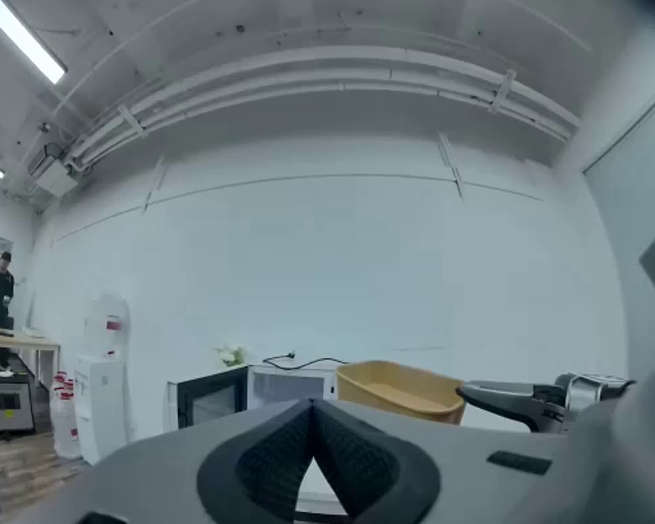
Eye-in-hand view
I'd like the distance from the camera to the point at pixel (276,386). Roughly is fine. 0.7 m
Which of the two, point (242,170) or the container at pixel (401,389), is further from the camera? point (242,170)
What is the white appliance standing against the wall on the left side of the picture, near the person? It is a water dispenser with a large bottle on top.
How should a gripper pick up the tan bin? Grip it by its rim.
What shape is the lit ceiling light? It is a long, narrow rectangle.
